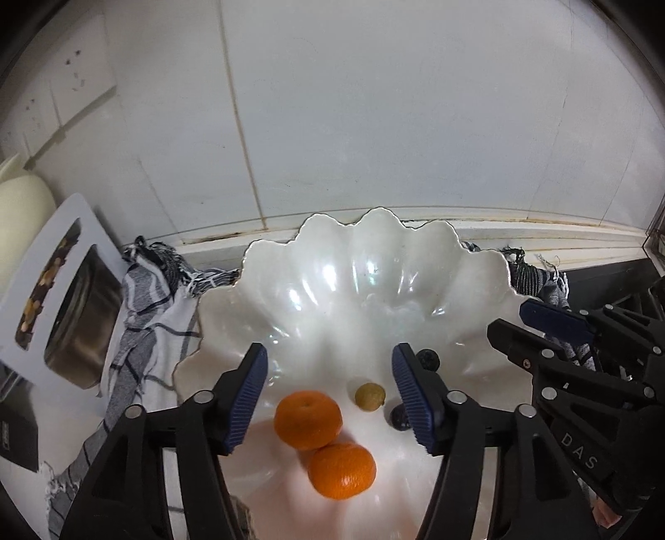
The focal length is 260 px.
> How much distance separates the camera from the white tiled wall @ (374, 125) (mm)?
182 mm
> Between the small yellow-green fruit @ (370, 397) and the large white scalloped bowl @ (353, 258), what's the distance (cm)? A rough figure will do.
13 cm
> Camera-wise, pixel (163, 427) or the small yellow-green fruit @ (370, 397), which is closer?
pixel (163, 427)
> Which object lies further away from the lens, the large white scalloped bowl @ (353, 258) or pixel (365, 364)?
the large white scalloped bowl @ (353, 258)
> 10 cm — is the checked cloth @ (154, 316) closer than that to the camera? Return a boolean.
false
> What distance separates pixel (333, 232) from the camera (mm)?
232 mm
